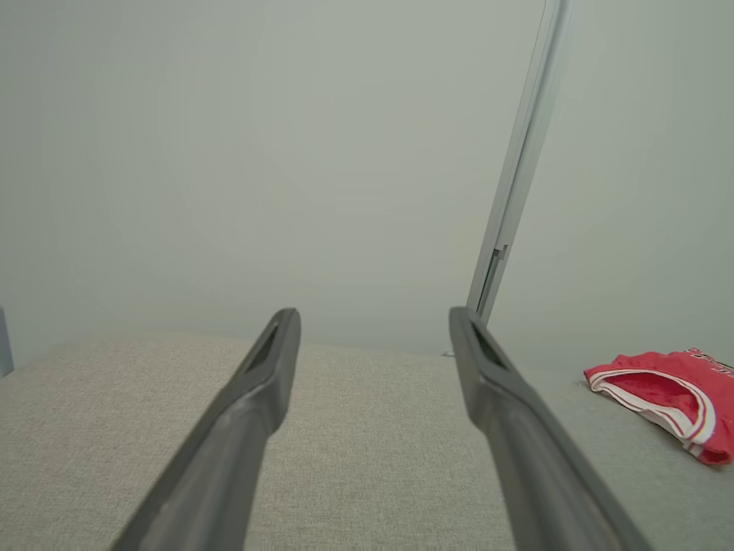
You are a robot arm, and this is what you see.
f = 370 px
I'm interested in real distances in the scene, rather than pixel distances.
straight-line distance pixel (34,454) to pixel (374,47): 71 cm
distance between pixel (278,252) and pixel (131,406): 44 cm
pixel (34,454) depth (from camera): 27 cm
range to pixel (212,233): 72 cm
pixel (374,47) observed depth: 66 cm
pixel (278,252)-pixel (228,344) closer to camera: pixel (228,344)
farther object (pixel (131,406) | pixel (51,95)): pixel (51,95)
